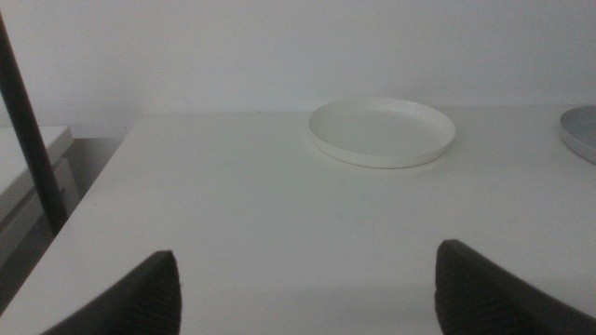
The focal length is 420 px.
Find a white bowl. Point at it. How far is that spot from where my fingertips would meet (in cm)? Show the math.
Where the fingertips would meet: at (315, 270), depth ≈ 11.9 cm
White bowl: at (384, 133), depth ≈ 55.8 cm
Ahead = object depth - fingertip depth = 55.8 - 11.9 = 43.9 cm
Right of the fingertips ≈ 10.4 cm
Down from the fingertips ≈ -7.7 cm
Distance = √(ahead² + right² + down²) = √(43.9² + 10.4² + (-7.7)²) = 45.8 cm
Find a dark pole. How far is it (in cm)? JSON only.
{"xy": [15, 97], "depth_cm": 38.0}
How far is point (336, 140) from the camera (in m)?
0.54
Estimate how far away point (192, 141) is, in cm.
56.0
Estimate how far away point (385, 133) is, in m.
0.56
